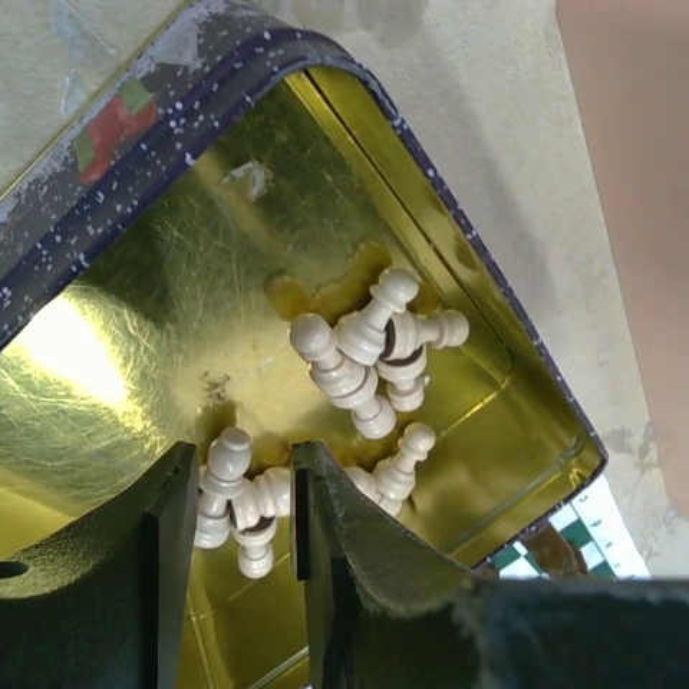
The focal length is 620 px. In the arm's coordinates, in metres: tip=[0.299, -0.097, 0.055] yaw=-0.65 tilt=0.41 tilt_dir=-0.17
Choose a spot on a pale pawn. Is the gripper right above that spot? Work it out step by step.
Pale pawn: pixel (362, 326)
Going straight down, the gripper lands at: (208, 360)
Gap right in the picture ≈ 0.041 m
Gap up in the picture ≈ 0.011 m
Picture right, in the arm's axes = (cos(yaw), sin(yaw)) = (cos(-0.65), sin(-0.65)) = (0.796, -0.605)
Picture up, in the arm's axes = (-sin(yaw), cos(yaw)) = (0.605, 0.796)
Move = gap right · picture right + gap up · picture up = 0.041 · (0.796, -0.605) + 0.011 · (0.605, 0.796) = (0.039, -0.016) m
Target = tip + move = (0.299, -0.097) + (0.039, -0.016) = (0.338, -0.113) m
Distance to move = √(0.039² + (-0.016)²) = 0.042 m
Lined up (within 0.02 m)? 0.042 ≥ 0.02, so no
